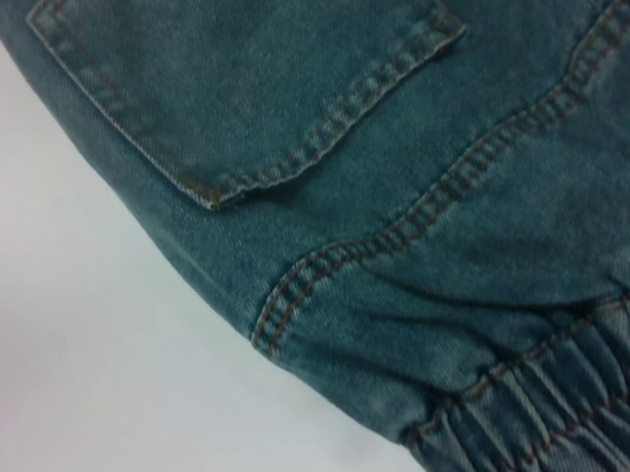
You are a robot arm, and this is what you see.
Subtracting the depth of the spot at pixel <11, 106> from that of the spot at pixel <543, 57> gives -4.9 centimetres.
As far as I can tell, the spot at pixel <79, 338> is 25.4 centimetres from the camera.
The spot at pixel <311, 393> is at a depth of 23.0 centimetres.
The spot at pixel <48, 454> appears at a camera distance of 25.0 centimetres.
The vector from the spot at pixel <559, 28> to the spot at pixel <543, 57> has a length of 1.1 centimetres.
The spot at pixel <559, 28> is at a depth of 22.8 centimetres.
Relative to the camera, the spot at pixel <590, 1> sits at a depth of 22.6 centimetres.
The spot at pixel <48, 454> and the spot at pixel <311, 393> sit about 10.1 centimetres from each other.
